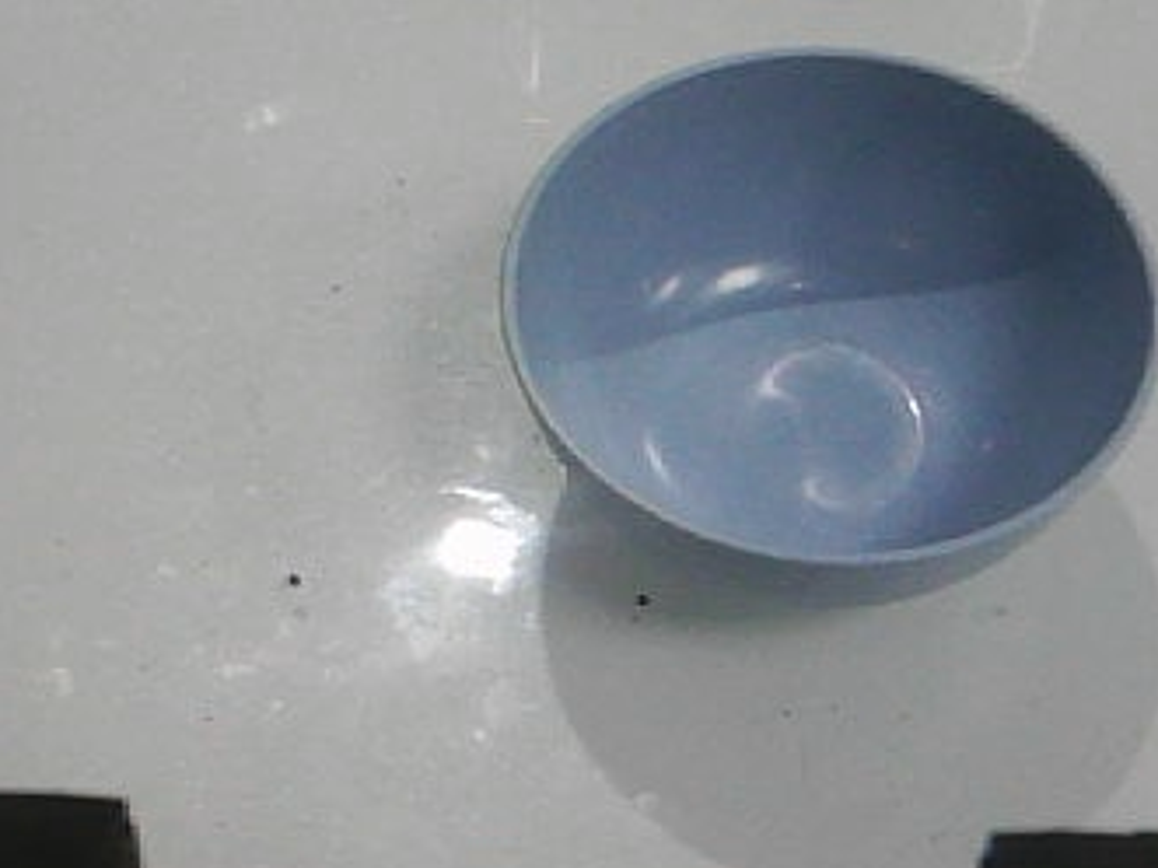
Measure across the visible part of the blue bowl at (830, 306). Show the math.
Physical span ≈ 13.2 cm
Edge pixels: (505, 309), (1152, 309)
Span in pixels = 1152 - 505 = 647 px
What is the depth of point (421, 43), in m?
0.471
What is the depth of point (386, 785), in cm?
35.8
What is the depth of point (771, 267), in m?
0.417
